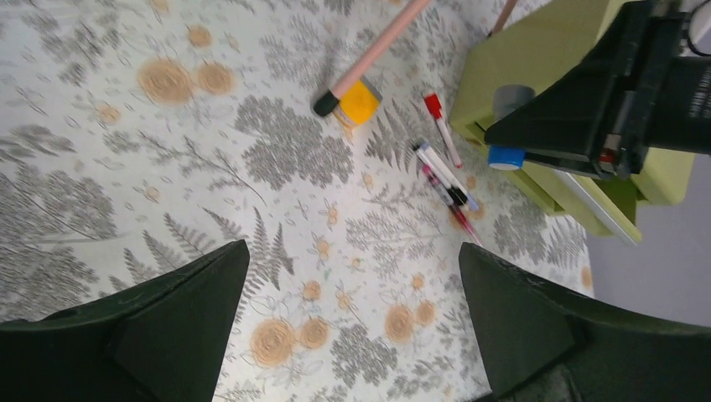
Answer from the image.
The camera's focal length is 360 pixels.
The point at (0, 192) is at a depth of 229 millimeters.
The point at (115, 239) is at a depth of 260 millimeters.
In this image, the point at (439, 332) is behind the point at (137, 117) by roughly 153 millimeters.
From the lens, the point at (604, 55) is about 232 millimeters away.
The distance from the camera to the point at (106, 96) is 269 millimeters.
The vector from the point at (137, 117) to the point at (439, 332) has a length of 383 millimeters.
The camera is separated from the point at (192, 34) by 313 millimeters.
